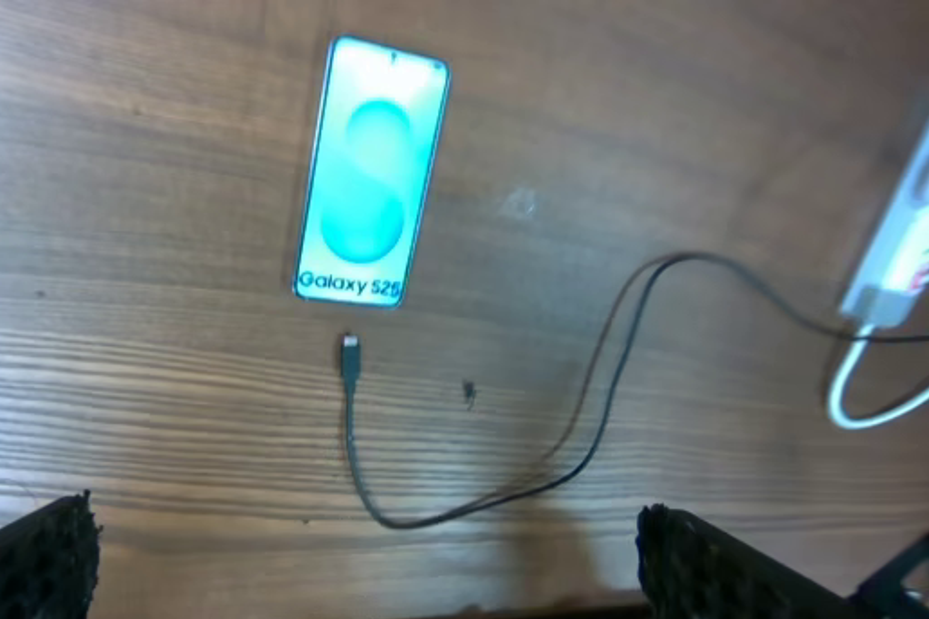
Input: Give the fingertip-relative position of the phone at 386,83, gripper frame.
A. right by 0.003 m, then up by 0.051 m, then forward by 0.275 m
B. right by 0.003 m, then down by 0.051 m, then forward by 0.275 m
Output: A.
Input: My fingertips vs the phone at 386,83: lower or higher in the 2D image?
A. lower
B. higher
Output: A.
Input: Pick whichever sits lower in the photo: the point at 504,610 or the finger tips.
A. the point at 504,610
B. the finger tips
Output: A.
